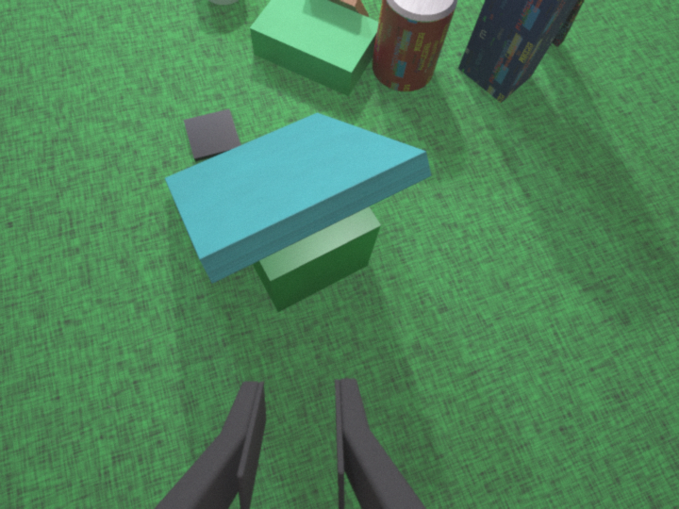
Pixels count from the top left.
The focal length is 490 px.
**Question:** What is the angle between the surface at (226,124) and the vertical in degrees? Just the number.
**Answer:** 90

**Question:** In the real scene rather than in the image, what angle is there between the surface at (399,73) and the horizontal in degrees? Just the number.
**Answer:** 90

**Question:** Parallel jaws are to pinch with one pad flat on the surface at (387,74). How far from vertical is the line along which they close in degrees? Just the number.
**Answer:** 90

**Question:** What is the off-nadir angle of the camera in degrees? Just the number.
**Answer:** 21

